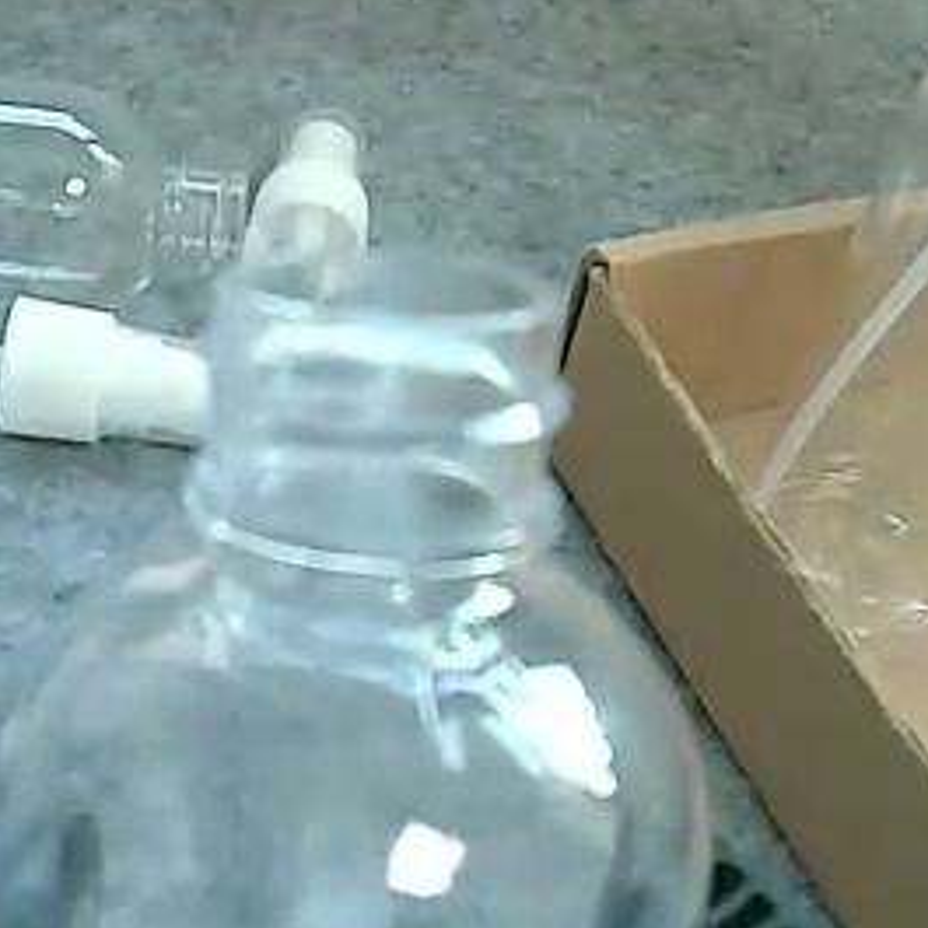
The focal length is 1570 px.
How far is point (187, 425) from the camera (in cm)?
26.4
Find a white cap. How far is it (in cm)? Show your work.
Position in the image: (89, 376)
Edge pixels: (96, 438), (111, 313)
Span in the image = √((111 − 96)² + (438 − 313)²) = 126 px
Physical span ≈ 2.1 cm
Depth = focal length × physical span ÷ span in the image = 1570 × 2.1 ÷ 126 = 26.2 cm
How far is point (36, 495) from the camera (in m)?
0.263
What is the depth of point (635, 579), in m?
0.250
